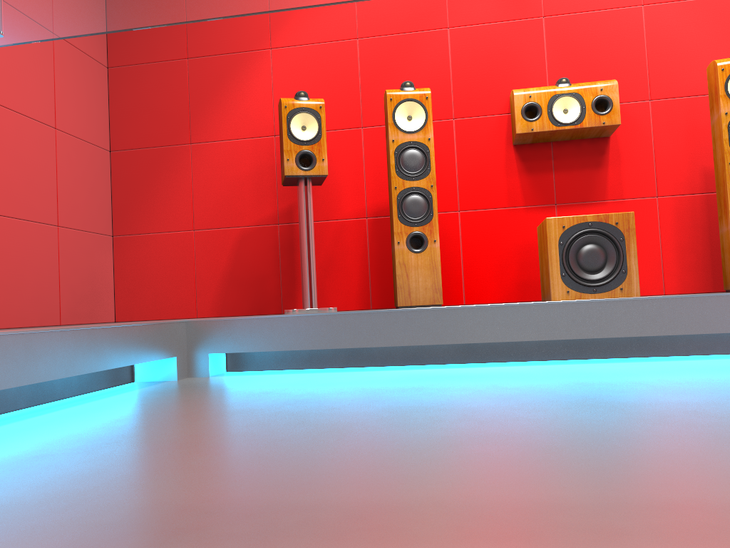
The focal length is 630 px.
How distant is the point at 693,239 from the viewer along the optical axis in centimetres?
318

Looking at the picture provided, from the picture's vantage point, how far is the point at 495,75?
3.37 m

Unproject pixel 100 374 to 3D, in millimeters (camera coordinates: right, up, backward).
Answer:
(-1022, -387, -2440)

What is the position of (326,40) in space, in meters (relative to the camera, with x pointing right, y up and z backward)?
(-0.22, 1.30, -3.53)

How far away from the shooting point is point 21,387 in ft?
6.59

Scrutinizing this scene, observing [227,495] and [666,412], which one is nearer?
[227,495]

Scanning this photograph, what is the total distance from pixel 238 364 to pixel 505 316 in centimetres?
123

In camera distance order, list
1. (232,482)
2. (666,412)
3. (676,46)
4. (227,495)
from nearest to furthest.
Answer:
1. (227,495)
2. (232,482)
3. (666,412)
4. (676,46)

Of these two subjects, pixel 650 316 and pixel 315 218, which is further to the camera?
pixel 315 218

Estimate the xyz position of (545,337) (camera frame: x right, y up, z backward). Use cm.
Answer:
(72, -25, -251)

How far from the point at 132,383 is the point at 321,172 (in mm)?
1249

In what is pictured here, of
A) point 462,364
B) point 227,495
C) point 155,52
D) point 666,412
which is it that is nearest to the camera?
point 227,495

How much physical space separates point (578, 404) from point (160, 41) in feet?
10.5

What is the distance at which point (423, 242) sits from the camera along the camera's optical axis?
287 centimetres

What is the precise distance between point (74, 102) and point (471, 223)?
222cm

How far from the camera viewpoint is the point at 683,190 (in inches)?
126

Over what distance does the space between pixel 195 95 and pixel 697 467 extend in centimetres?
333

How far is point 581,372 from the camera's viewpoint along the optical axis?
2215 mm

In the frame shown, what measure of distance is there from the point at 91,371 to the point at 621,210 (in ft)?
8.48

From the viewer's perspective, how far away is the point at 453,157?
11.1 ft

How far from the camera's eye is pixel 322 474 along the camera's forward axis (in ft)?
3.37

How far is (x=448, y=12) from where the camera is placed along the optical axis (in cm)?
343

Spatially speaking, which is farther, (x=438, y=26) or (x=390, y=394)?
(x=438, y=26)
